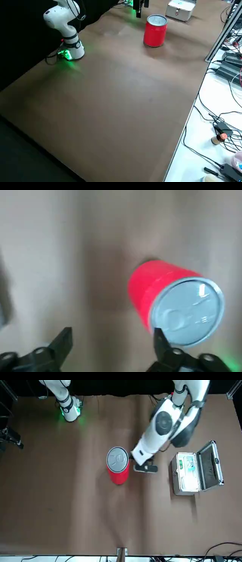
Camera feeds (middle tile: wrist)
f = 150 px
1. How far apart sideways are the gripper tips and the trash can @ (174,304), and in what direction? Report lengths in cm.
11.4cm to the right
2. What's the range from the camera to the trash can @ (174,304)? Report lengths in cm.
about 30.2cm
